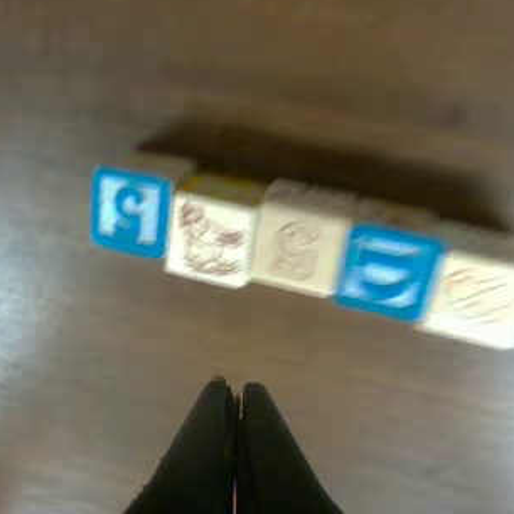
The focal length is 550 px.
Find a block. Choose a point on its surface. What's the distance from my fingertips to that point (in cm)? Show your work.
Where the fingertips would meet: at (231, 410), depth: about 9.5 cm
Block: at (216, 201), depth: about 18.6 cm
Forward = object depth - fingertip depth = 18.6 - 9.5 = 9.1 cm
Right of the fingertips: about -0.5 cm
Down from the fingertips: about -3.7 cm
Straight-line distance = sqrt(forward^2 + right^2 + down^2) = sqrt(9.1^2 + (-0.5)^2 + (-3.7)^2) = 9.8 cm
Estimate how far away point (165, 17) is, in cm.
20.2
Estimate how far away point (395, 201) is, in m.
0.201
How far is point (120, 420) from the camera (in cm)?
26.5
